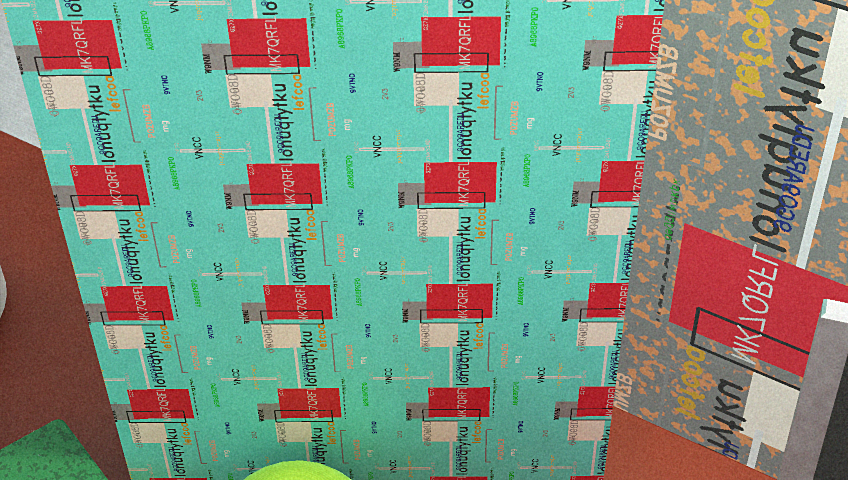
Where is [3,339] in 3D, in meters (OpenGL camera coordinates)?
(-0.187, -0.044, -0.634)

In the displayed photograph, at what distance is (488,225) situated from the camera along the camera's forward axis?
0.459 metres

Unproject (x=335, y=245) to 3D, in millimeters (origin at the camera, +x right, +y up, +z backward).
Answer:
(-29, -2, -466)

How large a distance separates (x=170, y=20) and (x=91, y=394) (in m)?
0.255

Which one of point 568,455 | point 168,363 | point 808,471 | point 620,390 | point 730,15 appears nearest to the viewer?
point 808,471

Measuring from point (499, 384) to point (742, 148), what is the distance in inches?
8.88

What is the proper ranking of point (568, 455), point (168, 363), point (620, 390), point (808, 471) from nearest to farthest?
point (808, 471), point (168, 363), point (568, 455), point (620, 390)

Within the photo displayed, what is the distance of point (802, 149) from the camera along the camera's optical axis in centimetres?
65.9

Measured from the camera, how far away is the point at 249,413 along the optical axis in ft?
1.735

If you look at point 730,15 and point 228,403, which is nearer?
point 228,403

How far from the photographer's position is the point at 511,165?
0.441 m

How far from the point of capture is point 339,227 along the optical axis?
1.510ft

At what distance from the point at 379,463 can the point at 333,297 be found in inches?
3.76

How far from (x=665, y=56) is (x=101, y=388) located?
29.8cm

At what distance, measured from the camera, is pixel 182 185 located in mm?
447

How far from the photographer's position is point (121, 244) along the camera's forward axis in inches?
18.35

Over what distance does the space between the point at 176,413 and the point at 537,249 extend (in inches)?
6.13

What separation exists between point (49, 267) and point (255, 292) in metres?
0.217

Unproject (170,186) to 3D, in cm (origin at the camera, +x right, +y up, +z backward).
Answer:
(-8.0, 1.7, -44.8)

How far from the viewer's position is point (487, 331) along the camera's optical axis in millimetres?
496

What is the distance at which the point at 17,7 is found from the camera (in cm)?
39.9

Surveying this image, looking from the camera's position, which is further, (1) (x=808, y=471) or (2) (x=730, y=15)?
(2) (x=730, y=15)
